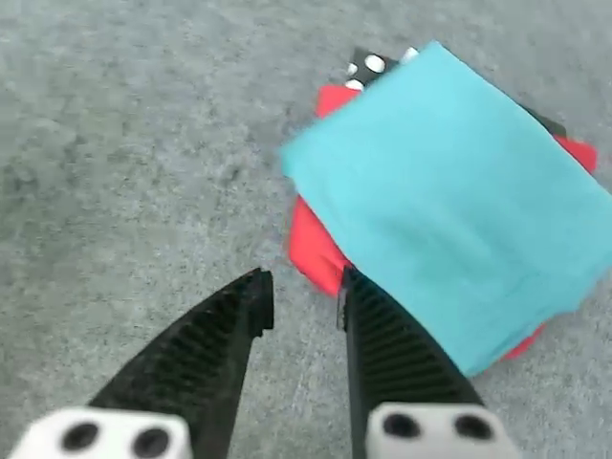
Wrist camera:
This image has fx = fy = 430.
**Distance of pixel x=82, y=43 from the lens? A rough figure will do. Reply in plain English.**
Roughly 29 centimetres.

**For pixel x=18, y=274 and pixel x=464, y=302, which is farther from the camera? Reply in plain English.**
I'd go with pixel x=18, y=274.

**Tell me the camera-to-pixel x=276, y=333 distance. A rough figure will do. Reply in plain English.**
About 31 centimetres.

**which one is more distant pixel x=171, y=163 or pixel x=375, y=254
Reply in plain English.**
Pixel x=171, y=163 is more distant.

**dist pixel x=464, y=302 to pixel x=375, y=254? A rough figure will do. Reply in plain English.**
About 6 centimetres apart.

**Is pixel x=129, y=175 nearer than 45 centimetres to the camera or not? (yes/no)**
yes

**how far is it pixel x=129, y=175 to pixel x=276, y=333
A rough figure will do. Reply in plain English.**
It's about 15 centimetres.

